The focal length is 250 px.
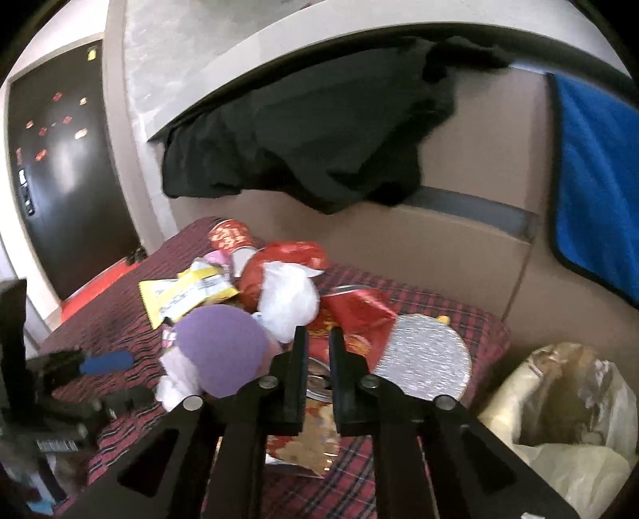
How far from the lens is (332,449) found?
0.144 metres

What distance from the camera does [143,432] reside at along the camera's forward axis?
0.150 meters

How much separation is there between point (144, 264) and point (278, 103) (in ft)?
1.375

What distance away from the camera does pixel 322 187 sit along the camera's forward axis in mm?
232

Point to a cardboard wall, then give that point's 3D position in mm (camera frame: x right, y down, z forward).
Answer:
(439, 248), at (128, -24, 237)

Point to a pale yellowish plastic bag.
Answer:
(559, 418)

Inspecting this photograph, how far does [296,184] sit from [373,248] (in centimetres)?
12.1

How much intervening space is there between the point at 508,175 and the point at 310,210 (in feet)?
0.820

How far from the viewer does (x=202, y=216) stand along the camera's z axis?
0.580 meters

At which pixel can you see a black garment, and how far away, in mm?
(312, 132), 215 mm

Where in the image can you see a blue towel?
(599,191)

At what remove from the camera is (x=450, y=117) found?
0.160m

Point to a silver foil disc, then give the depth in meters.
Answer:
(427,359), 0.183 meters

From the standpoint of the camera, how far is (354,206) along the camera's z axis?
0.928ft

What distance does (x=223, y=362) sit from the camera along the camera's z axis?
0.520 feet

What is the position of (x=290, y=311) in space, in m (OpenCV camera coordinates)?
(-0.023, 0.033, 0.200)

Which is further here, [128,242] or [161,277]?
[128,242]

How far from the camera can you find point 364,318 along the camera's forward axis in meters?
0.206

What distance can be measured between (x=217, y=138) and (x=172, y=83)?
1.866 ft

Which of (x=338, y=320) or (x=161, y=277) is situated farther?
(x=161, y=277)

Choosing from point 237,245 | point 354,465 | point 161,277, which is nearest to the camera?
point 354,465

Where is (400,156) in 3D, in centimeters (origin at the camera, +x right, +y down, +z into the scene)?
(6.9, -9.6, 18.2)
